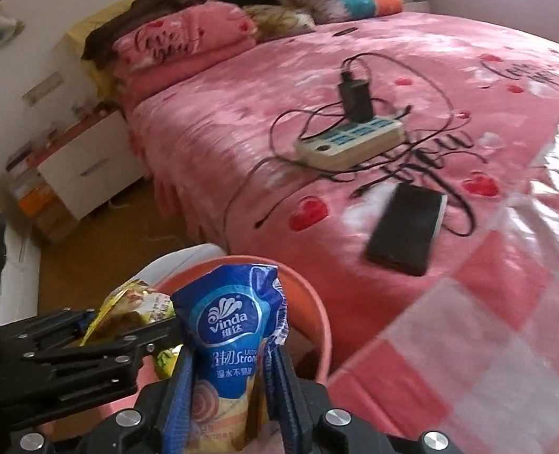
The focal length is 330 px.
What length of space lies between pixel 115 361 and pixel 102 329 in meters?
0.076

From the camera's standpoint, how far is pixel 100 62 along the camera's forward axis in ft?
4.017

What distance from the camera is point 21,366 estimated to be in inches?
4.21

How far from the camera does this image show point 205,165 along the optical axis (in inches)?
24.54

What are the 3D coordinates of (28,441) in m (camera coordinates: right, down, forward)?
(-0.060, 0.050, 0.048)

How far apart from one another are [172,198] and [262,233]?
2.063ft

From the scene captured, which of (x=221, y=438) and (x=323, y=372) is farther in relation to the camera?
(x=323, y=372)

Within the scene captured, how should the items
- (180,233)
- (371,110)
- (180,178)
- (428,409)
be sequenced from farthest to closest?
(180,233) > (180,178) > (371,110) > (428,409)

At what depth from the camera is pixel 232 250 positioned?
506 mm

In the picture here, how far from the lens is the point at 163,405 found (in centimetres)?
7.5

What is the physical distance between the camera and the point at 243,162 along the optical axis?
546mm

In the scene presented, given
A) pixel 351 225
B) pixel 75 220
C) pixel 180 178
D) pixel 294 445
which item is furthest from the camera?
pixel 75 220

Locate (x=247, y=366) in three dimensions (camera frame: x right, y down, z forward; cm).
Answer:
(-1.0, 4.8, 10.4)

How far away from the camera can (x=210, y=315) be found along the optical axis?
0.106 meters

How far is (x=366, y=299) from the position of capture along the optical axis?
0.289 metres

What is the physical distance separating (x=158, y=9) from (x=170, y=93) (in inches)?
20.18

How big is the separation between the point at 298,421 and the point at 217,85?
1145 millimetres

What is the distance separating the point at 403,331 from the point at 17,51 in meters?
2.146

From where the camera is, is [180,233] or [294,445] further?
[180,233]

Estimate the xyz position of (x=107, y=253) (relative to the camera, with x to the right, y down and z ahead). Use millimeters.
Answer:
(-763, 101, 1310)

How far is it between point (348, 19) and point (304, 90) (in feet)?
3.694

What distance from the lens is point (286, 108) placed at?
70.0 cm

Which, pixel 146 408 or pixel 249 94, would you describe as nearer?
pixel 146 408
